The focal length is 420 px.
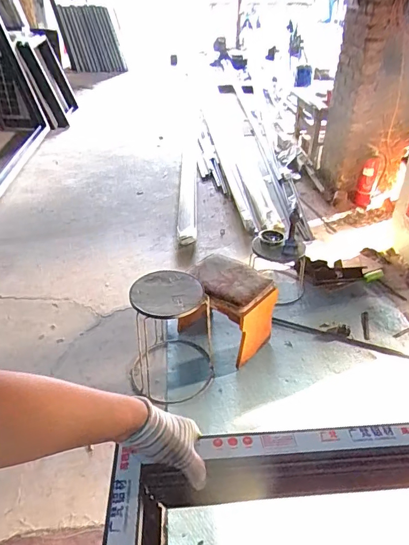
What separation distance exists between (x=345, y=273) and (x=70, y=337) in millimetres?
1442

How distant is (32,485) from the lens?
146.0 centimetres

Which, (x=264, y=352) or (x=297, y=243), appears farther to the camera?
(x=297, y=243)

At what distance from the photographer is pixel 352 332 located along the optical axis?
79.15 inches

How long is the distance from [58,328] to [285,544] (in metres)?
1.315

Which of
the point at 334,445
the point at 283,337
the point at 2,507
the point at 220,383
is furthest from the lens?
the point at 283,337

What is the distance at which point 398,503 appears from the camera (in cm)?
126.7

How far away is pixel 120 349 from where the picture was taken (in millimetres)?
1937

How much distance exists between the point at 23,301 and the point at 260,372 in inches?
50.38

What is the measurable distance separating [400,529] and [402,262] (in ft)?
5.139

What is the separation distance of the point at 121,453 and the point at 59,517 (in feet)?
3.446

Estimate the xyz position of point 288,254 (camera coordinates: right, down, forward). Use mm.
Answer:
(421, -92, 2112)

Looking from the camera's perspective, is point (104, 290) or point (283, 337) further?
point (104, 290)

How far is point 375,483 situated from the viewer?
568 mm

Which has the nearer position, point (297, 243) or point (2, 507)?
point (2, 507)

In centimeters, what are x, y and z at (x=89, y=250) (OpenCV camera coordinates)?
(-72.5, -14.0, 267.1)

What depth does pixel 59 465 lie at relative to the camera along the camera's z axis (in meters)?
1.517

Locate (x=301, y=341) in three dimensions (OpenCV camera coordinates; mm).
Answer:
(448, 321, 1962)

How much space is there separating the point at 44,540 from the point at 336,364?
127.3cm

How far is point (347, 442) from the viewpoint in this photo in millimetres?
569

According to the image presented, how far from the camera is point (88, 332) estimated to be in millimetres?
2020

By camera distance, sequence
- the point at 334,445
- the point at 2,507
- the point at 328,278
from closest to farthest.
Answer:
the point at 334,445 < the point at 2,507 < the point at 328,278

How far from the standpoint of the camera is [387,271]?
241.4cm
